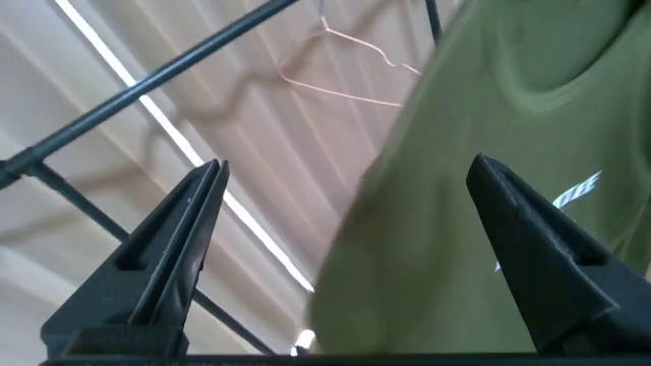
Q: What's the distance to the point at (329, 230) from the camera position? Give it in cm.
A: 106.7 centimeters
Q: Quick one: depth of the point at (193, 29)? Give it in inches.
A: 25.2 inches
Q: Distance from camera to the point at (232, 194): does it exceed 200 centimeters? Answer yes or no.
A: no
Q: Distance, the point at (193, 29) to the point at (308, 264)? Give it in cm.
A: 74.1 centimeters
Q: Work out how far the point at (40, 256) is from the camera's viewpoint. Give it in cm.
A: 69.0 centimeters
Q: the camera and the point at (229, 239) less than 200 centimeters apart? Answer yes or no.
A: yes
